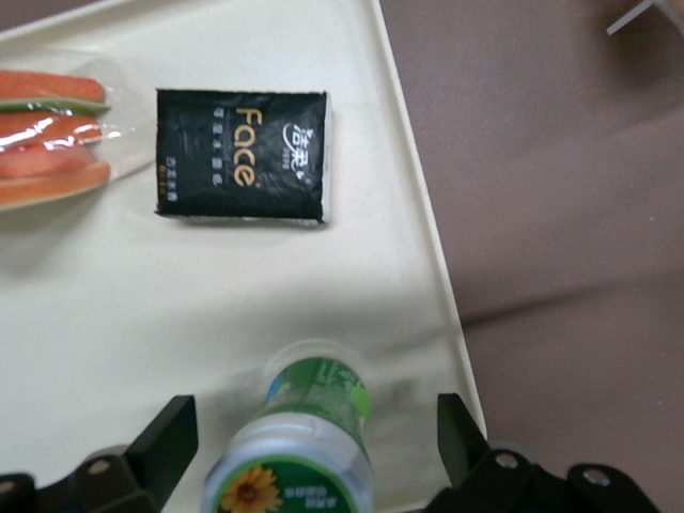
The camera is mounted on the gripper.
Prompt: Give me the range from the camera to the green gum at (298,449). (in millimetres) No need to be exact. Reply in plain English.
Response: The green gum at (298,449) has a depth from the camera of 121 mm.

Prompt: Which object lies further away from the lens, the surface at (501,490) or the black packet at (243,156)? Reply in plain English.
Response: Comparing the surface at (501,490) with the black packet at (243,156), the object at greater depth is the black packet at (243,156).

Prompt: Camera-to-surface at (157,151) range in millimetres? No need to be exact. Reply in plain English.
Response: The depth of the surface at (157,151) is 171 mm.

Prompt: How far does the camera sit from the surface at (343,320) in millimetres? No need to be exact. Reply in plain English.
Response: Measured from the camera, the surface at (343,320) is 201 mm away.

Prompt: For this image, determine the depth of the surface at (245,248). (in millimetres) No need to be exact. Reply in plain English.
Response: The estimated depth of the surface at (245,248) from the camera is 201 mm.

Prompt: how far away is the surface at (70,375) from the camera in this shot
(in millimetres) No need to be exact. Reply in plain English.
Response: The range from the camera to the surface at (70,375) is 212 mm.

